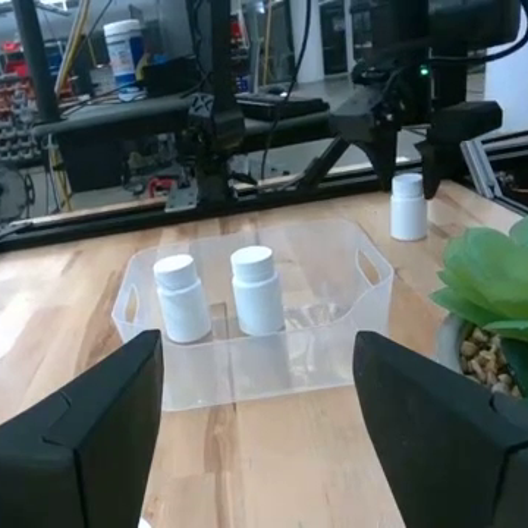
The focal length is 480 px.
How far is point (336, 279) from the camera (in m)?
0.488
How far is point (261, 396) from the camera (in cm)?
35.5
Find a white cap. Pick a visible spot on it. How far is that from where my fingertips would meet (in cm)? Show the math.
Where the fingertips would meet: pixel (260, 352), depth: about 11.0 cm
White cap: pixel (253, 258), depth: about 40.4 cm
Ahead = object depth - fingertip depth = 40.4 - 11.0 = 29.4 cm
Right of the fingertips: about 2.1 cm
Down from the fingertips: about -2.8 cm
Distance = sqrt(ahead^2 + right^2 + down^2) = sqrt(29.4^2 + 2.1^2 + (-2.8)^2) = 29.6 cm
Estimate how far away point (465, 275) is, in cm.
17.7
